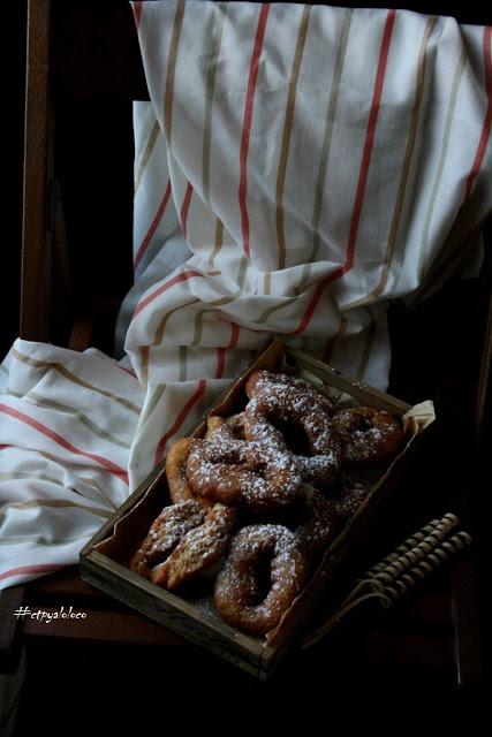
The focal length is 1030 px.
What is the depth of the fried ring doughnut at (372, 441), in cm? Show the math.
Opposite edges: (335, 428), (403, 428)
Actual span ≈ 5.7 cm
Apparent span = 403 - 335 = 68 px
Distance from the camera = focal length · actual span / apparent span = 1030 · 5.7 / 68 = 86.3 cm
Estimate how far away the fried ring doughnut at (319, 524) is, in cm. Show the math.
Opposite edges: (321, 494), (310, 553)
Actual span ≈ 4.6 cm
Apparent span = √((321 - 310)² + (553 - 494)²) = 60 px
Distance from the camera = focal length · actual span / apparent span = 1030 · 4.6 / 60 = 79.0 cm
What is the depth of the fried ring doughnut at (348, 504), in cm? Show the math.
Opposite edges: (360, 483), (339, 518)
Actual span ≈ 3.2 cm
Apparent span = √((360 - 339)² + (518 - 483)²) = 41 px
Distance from the camera = focal length · actual span / apparent span = 1030 · 3.2 / 41 = 80.4 cm
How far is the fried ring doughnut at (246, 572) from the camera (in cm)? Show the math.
Opposite edges: (282, 525), (238, 629)
Actual span ≈ 8.2 cm
Apparent span = √((282 - 238)² + (629 - 525)²) = 113 px
Distance from the camera = focal length · actual span / apparent span = 1030 · 8.2 / 113 = 74.7 cm
